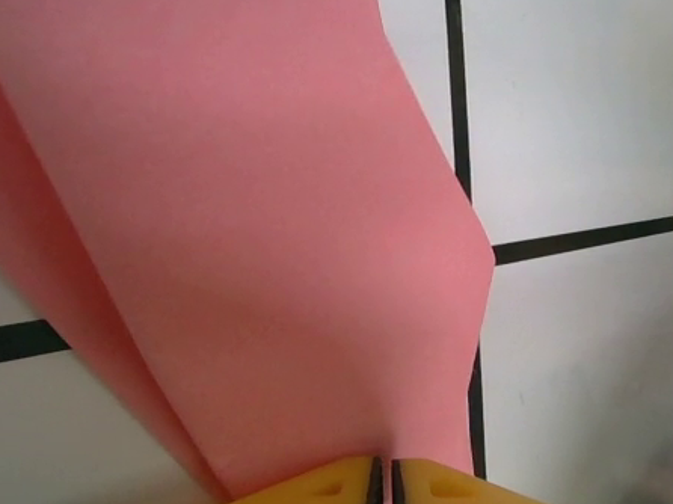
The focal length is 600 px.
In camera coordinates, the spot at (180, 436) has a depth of 0.078 m.
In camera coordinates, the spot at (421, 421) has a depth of 0.098 m.
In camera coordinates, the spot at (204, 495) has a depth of 0.081 m.
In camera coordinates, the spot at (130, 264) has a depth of 0.073 m.
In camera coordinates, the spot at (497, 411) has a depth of 0.114 m.
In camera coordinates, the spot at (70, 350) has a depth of 0.071 m.
